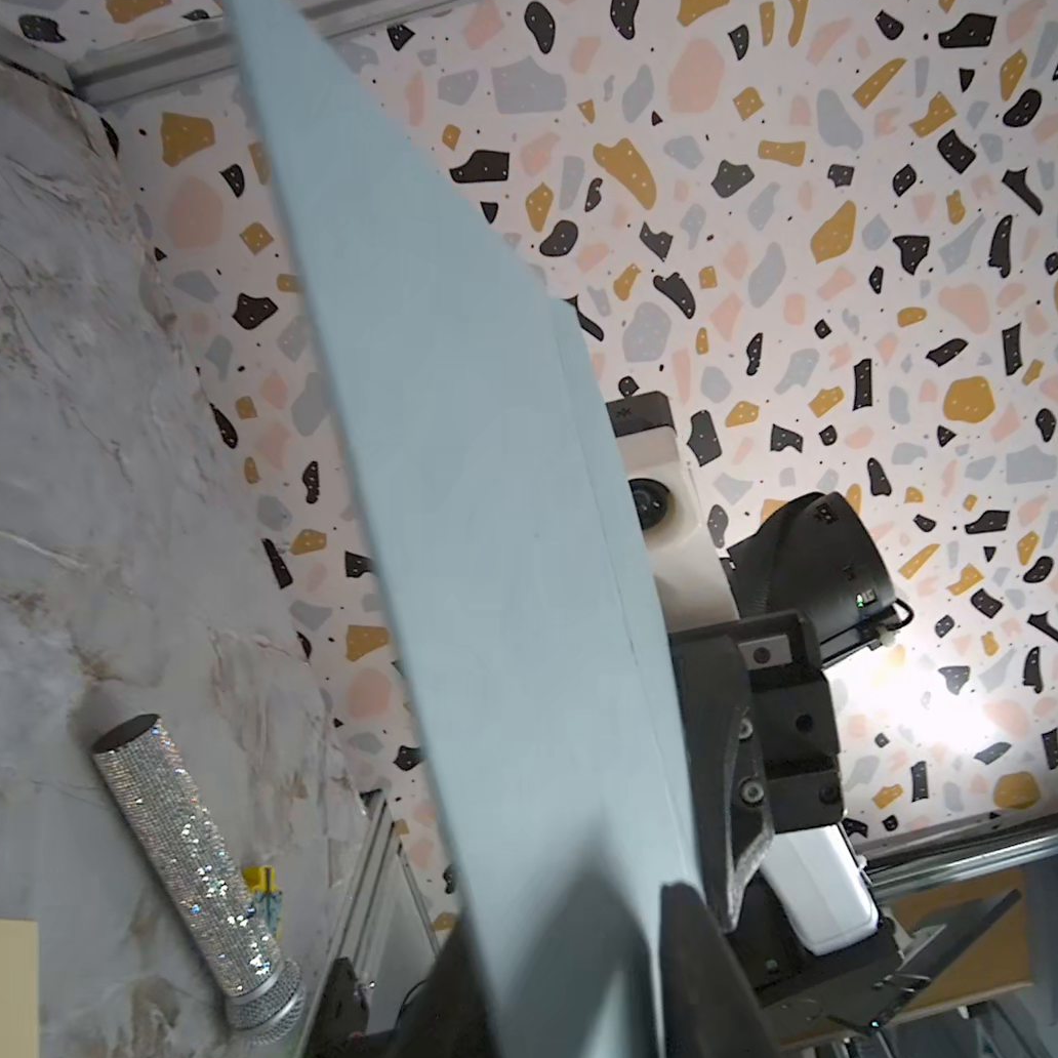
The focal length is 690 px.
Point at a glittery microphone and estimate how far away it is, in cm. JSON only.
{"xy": [138, 762], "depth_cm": 40.9}
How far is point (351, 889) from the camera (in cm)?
68.9
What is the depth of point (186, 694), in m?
0.507
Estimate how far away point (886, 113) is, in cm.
70.2
